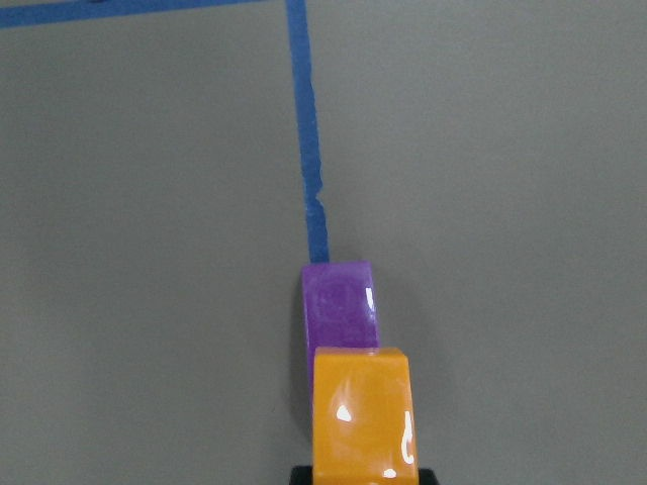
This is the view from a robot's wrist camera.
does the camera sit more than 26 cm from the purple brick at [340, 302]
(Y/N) N.
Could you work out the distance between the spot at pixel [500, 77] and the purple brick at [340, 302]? 13.6 cm.
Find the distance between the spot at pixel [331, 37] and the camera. 22.9 cm.
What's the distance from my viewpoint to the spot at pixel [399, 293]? 22.8 cm.
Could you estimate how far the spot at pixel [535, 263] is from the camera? 22.8 cm.
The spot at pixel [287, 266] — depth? 22.8 cm.
